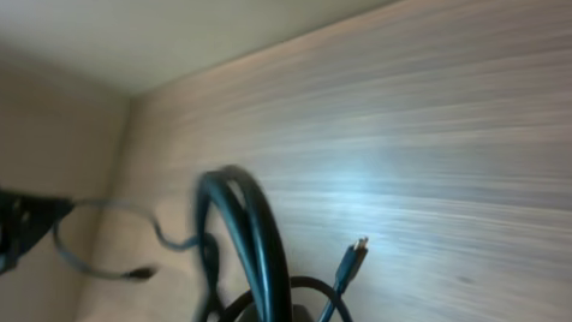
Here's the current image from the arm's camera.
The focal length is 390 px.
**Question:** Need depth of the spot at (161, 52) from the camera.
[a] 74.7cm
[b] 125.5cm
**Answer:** [a]

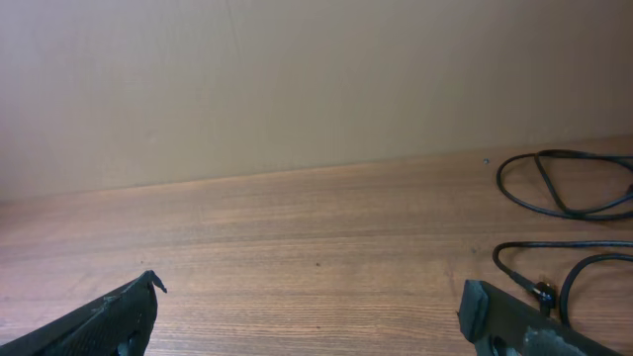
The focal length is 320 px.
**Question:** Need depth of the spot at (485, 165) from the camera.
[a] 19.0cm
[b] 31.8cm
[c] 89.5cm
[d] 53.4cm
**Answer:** [d]

